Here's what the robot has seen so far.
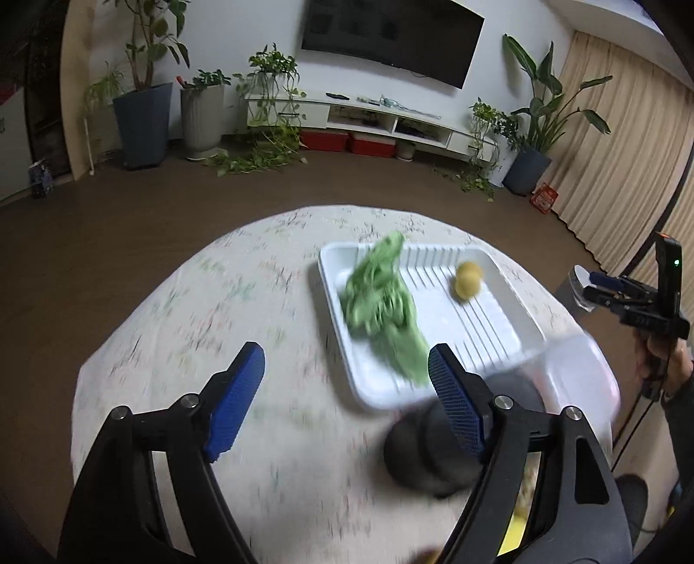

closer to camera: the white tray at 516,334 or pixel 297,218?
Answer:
The nearer one is the white tray at 516,334.
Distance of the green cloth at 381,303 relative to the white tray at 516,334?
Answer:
That's roughly 8.8 inches.
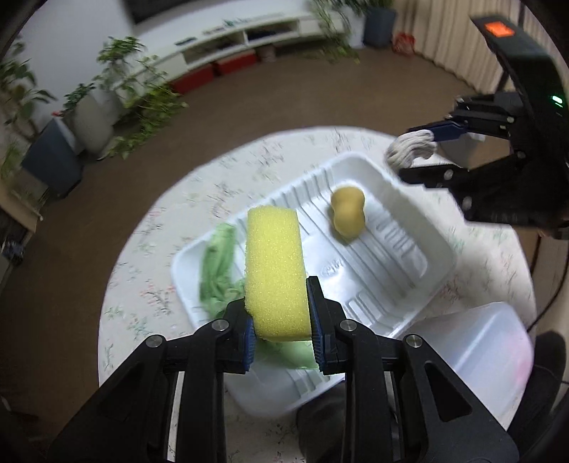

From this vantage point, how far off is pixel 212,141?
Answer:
Pixel 212,141 sits about 40.5 inches away.
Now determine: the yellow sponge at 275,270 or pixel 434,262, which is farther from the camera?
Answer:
Pixel 434,262 lies farther out.
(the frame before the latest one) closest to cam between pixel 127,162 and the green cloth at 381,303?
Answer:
The green cloth at 381,303 is closer to the camera.
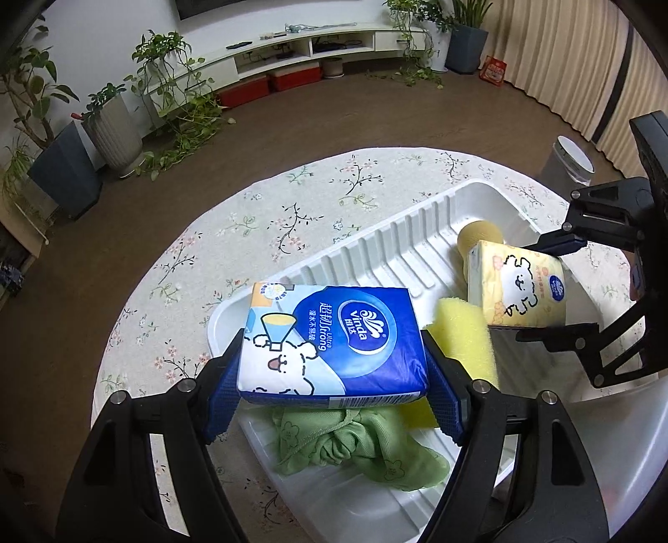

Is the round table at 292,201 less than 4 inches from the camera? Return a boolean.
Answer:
false
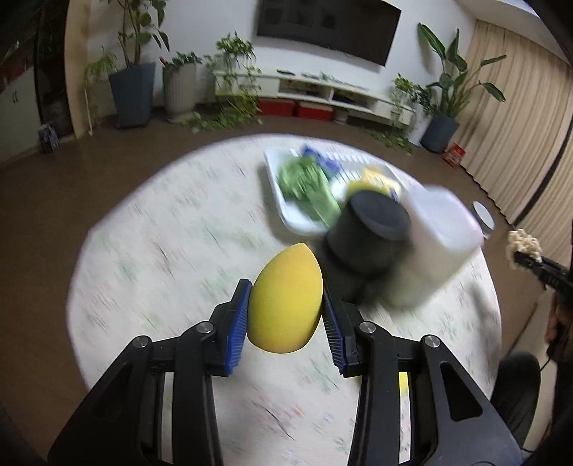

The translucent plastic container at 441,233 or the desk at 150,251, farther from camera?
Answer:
Farther: the desk
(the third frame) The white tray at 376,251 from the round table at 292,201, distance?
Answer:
Roughly 4.0 inches.
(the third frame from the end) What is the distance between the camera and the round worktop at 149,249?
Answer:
Somewhere near 10.1 inches.
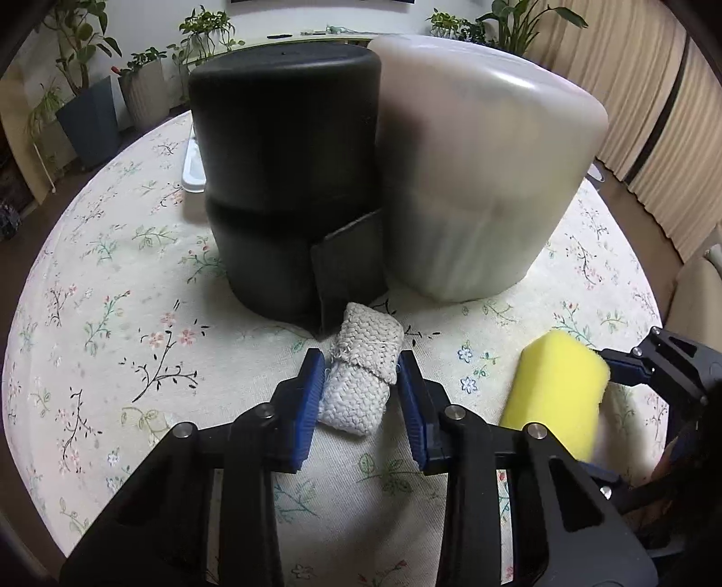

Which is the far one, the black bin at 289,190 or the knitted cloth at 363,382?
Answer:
The knitted cloth is further away.
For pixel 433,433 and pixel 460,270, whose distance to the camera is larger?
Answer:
I think pixel 460,270.
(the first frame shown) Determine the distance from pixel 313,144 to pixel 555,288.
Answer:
The distance is about 72.9 inches.
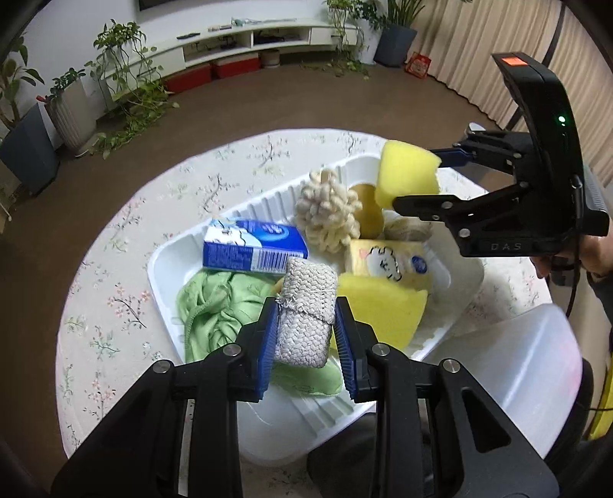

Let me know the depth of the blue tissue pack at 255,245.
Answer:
Its depth is about 6.2 inches.
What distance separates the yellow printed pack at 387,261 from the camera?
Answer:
It's 7.5 inches away.
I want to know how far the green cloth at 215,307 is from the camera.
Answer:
The camera is 5.2 inches from the green cloth at 215,307.
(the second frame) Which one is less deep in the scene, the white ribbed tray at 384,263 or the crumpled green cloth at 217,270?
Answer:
Going with the crumpled green cloth.
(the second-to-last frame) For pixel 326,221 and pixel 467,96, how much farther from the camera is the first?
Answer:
That's about 1.1 inches.
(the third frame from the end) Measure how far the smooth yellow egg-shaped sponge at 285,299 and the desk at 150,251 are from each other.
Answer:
Roughly 8.2 inches.
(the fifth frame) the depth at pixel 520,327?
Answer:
Depth: 5.6 inches.
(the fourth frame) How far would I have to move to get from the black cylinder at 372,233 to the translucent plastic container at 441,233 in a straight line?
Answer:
Estimated: 2.8 inches.
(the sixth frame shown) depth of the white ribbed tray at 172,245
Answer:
About 7.1 inches from the camera.
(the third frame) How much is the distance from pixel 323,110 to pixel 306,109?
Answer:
Just about 3.9 inches.
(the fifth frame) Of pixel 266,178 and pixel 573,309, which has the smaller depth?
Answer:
Pixel 266,178 is closer.
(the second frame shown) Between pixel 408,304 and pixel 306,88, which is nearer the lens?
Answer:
It looks like pixel 408,304 is nearer.
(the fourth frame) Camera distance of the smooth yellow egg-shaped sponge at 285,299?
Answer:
It's 3.8 inches away.
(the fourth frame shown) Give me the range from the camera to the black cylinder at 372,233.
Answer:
Around 6.5 inches.
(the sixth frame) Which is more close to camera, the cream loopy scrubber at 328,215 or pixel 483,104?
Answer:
The cream loopy scrubber at 328,215, by the look of it.
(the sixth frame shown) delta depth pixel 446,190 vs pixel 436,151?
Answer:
Pixel 446,190 is farther by 4.0 inches.
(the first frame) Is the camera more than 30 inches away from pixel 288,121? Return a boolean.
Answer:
true
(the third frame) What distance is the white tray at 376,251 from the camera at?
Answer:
Approximately 7.4 inches.
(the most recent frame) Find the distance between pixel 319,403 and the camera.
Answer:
6.0 inches, roughly.
